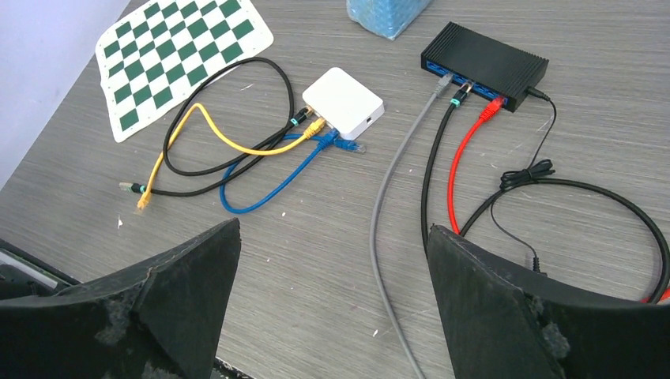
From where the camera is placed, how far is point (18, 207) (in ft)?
2.01

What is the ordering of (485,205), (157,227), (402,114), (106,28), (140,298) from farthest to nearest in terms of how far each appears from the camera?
(106,28) → (157,227) → (402,114) → (485,205) → (140,298)

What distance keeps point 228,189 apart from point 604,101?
48.7 centimetres

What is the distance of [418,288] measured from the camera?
0.37 m

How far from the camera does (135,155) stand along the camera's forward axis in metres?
0.57

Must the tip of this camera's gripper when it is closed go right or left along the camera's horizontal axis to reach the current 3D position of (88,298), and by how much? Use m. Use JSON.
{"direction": "left", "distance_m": 0.044}

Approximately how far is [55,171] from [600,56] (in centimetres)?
87.0

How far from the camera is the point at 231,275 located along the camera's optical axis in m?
0.14

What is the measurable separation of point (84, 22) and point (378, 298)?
0.85 metres

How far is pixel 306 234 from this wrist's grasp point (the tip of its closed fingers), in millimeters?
289

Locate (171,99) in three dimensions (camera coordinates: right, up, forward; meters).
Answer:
(-0.293, 0.162, 0.600)

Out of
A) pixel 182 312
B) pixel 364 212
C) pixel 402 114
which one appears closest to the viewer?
pixel 182 312

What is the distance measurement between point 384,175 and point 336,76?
0.16 metres

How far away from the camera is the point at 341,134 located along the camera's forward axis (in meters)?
0.45

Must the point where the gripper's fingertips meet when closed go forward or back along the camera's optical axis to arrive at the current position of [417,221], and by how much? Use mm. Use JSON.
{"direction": "forward", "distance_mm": 251}

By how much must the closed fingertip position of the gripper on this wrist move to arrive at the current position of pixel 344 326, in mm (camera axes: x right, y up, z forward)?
(11, -134, 230)

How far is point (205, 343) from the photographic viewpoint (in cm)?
11.4

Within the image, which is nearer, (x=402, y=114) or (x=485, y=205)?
(x=485, y=205)

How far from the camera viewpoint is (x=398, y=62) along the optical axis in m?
0.49

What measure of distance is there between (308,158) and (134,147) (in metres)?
0.34

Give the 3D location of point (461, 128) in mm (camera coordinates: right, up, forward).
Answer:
(155, 78, 427)

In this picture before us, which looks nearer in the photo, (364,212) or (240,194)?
(364,212)

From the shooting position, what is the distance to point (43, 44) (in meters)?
0.69

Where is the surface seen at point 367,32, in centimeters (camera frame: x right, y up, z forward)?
(4.8, 24.6, 52.9)

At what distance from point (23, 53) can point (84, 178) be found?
308mm

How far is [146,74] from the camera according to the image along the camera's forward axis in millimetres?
645
